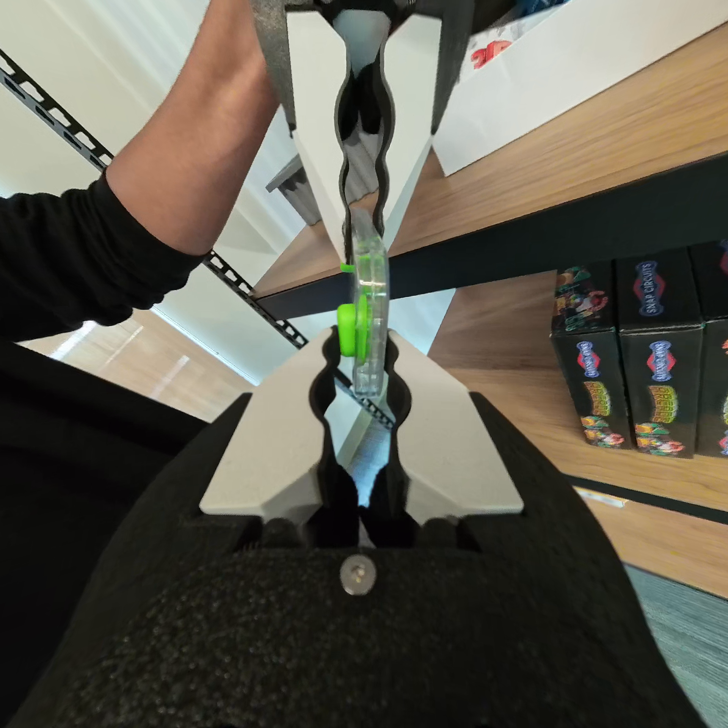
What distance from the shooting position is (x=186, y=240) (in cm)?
30.5

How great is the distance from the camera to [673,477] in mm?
472

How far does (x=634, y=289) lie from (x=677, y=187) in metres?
0.238

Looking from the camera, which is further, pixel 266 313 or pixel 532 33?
pixel 266 313

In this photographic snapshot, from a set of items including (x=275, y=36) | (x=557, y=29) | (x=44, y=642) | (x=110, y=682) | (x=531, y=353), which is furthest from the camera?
(x=531, y=353)

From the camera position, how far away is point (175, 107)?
237 millimetres

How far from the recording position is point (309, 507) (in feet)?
0.233

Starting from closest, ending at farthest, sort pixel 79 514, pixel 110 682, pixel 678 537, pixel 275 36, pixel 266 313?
1. pixel 110 682
2. pixel 275 36
3. pixel 79 514
4. pixel 266 313
5. pixel 678 537

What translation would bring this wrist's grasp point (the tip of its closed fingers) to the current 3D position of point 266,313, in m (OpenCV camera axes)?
(-0.179, -0.077, 0.411)

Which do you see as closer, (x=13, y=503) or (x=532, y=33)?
(x=13, y=503)

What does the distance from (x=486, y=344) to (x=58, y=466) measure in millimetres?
855

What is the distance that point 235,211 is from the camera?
4.320 feet

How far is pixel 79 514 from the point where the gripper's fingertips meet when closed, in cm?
23.0

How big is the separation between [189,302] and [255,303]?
83.5 cm

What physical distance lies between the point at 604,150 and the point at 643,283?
237 millimetres

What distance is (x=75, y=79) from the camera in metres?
0.967

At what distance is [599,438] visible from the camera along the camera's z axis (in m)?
0.530

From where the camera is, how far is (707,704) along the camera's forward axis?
0.703 meters

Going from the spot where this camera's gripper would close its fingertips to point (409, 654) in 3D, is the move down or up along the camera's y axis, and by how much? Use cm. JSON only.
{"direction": "down", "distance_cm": 5.5}

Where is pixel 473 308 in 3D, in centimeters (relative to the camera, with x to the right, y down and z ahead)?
(35.1, -17.8, 97.6)

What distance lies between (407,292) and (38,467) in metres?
0.343

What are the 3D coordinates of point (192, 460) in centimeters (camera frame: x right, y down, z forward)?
(-4.1, 2.3, 7.3)

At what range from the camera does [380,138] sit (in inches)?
8.18

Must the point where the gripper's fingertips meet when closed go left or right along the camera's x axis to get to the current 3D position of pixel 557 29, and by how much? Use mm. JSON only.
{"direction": "right", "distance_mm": 152}

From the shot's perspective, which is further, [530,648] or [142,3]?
[142,3]

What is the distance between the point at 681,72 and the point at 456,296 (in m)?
0.868

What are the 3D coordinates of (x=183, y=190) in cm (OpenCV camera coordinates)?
(-16.0, -15.4, 27.0)
